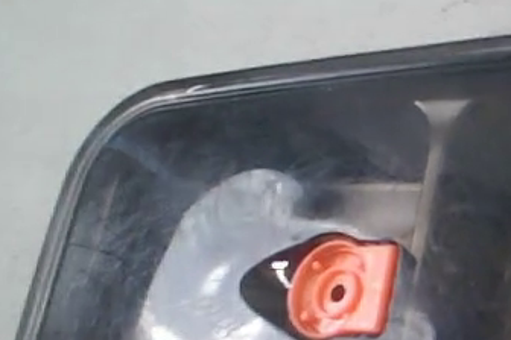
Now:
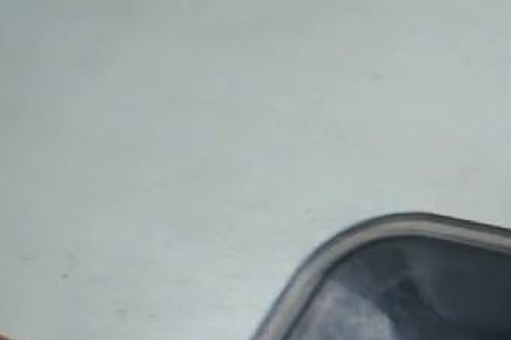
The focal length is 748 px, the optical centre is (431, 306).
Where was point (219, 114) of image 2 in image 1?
[48, 60]
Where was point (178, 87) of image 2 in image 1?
[11, 47]
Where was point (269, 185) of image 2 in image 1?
[101, 112]
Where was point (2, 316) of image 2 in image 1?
out of view
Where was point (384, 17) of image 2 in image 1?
out of view
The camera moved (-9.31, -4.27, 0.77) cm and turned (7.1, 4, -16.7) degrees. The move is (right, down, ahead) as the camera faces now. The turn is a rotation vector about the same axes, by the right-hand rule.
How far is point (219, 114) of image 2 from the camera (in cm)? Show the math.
Same point in image 1: (48, 60)
Lens distortion: too large to triangulate
Estimated depth ≈ 46.4 cm
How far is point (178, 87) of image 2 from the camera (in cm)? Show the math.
Same point in image 1: (11, 47)
Lens distortion: too large to triangulate
Estimated depth ≈ 49.3 cm
